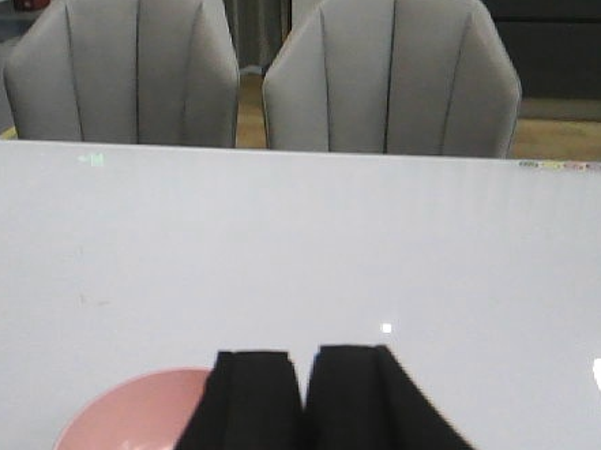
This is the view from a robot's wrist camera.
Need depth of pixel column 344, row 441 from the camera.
86 mm
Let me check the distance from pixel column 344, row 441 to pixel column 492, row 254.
636 mm
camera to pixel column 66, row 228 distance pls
736 mm
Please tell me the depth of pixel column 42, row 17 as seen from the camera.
1371 mm
